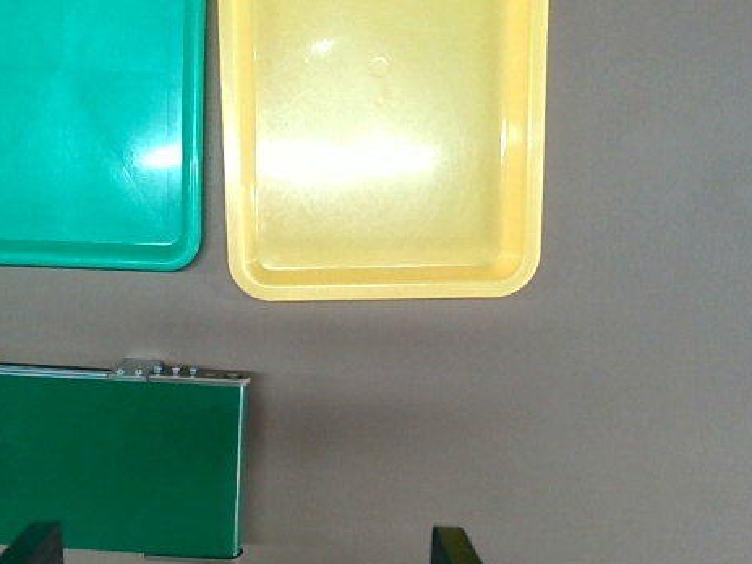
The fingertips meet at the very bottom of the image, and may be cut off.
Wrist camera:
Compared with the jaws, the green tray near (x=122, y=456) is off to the left.
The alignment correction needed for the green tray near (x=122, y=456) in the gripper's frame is 12.8 cm to the left and 9.9 cm down.
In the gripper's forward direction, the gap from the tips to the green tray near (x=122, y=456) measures 34.7 cm.
